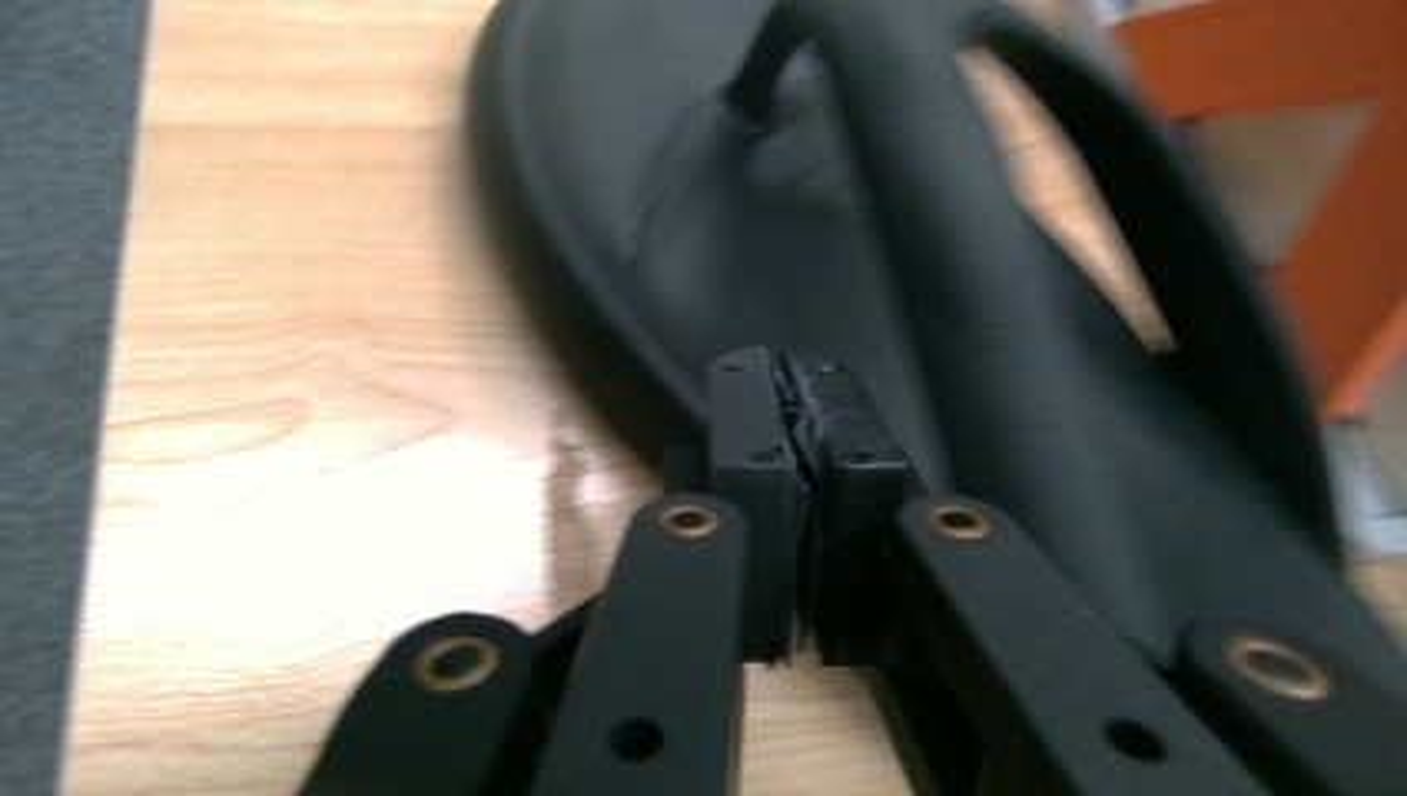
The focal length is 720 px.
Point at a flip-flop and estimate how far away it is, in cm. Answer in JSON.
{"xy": [741, 160], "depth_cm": 17.1}
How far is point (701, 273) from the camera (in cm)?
15.3
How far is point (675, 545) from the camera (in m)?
0.068
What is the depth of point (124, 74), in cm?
80.8
